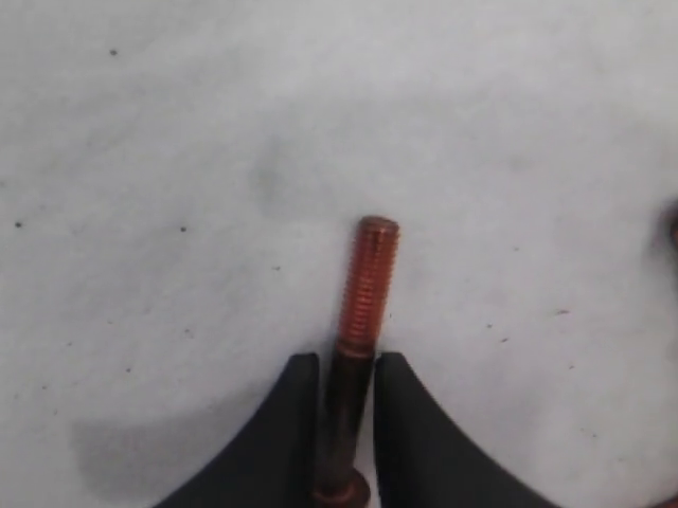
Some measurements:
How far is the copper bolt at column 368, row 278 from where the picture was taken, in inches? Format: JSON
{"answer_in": 4.4}
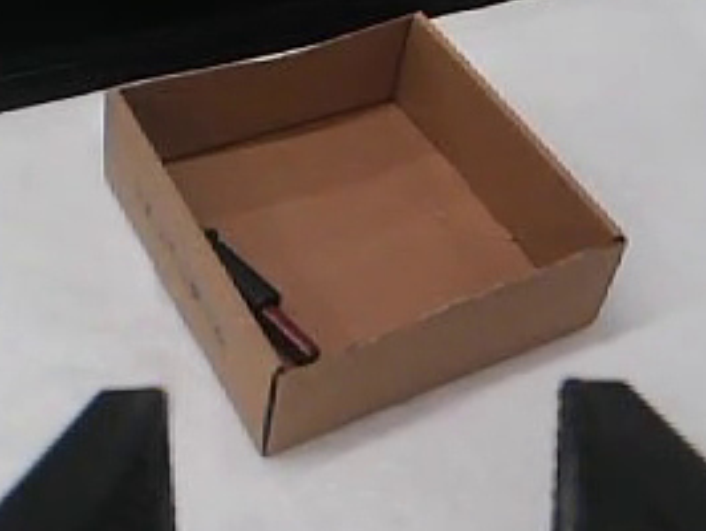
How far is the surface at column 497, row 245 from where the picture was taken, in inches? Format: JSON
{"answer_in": 21.2}
